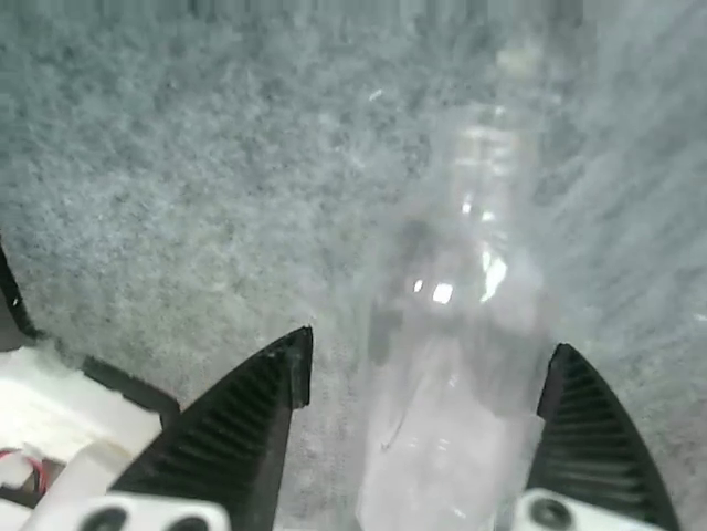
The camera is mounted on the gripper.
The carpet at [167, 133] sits 12 cm from the camera.
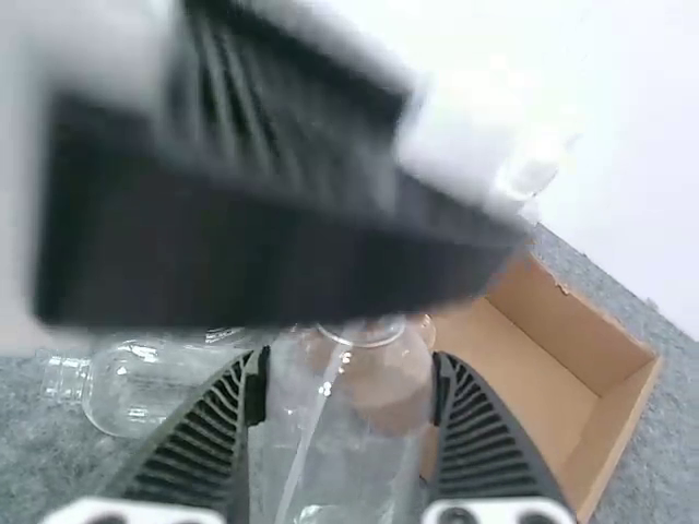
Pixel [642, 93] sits 40 cm from the camera.
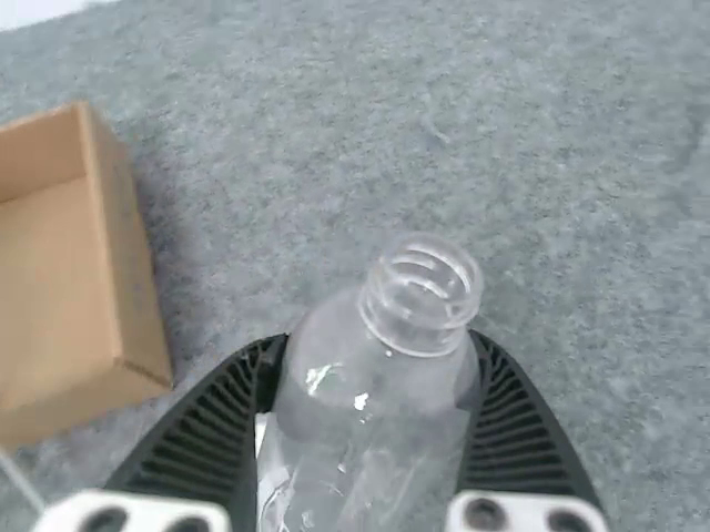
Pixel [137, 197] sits 32 cm from the camera.
